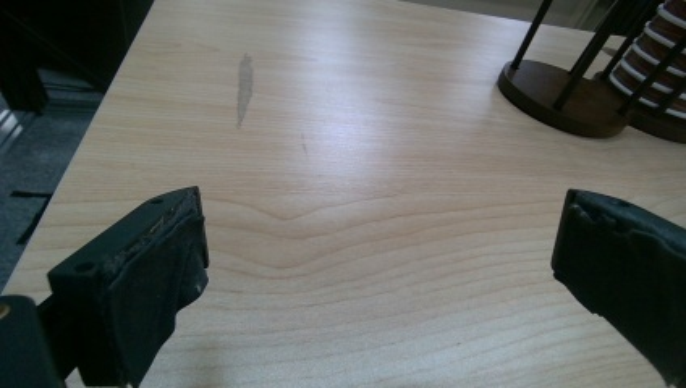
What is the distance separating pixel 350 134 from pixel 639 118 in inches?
10.24

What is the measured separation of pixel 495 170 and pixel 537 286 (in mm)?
81

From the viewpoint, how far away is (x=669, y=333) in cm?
6.4

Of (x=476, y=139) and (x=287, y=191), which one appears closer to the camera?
(x=287, y=191)

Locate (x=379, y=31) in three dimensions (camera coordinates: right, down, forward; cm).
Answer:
(3.6, -16.0, 34.4)

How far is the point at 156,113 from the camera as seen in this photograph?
191mm

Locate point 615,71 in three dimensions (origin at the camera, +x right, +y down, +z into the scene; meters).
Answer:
(0.249, -0.112, 0.318)

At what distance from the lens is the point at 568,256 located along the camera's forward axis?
0.09m

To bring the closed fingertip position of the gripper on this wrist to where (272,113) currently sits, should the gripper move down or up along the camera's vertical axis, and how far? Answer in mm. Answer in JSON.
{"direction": "up", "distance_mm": 50}

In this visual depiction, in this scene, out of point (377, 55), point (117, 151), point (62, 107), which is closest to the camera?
point (117, 151)

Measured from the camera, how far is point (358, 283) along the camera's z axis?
0.459ft

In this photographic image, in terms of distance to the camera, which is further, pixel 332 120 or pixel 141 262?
pixel 332 120

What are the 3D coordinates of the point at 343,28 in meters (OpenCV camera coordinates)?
(0.001, -0.158, 0.333)

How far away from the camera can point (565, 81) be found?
12.21 inches

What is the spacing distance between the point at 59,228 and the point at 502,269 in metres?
0.18

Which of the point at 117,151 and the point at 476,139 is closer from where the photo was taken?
the point at 117,151

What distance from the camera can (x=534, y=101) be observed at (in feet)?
0.89

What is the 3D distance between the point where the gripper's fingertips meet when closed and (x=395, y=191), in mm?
74

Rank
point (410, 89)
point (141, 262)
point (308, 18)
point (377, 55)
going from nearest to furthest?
point (141, 262)
point (410, 89)
point (377, 55)
point (308, 18)

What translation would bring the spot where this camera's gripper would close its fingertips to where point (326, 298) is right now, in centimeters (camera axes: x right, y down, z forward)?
(-1.6, 3.7, 2.1)

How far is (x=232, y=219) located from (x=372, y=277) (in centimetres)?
6.5

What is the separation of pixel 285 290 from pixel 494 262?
96 millimetres

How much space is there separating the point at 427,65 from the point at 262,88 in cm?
15.7

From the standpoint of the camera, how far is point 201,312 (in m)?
0.12

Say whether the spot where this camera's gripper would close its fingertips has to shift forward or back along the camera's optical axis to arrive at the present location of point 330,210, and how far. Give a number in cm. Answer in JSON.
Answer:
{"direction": "forward", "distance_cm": 5.3}

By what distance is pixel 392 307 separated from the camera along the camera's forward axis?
135 millimetres

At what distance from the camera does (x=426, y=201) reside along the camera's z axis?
18.2cm
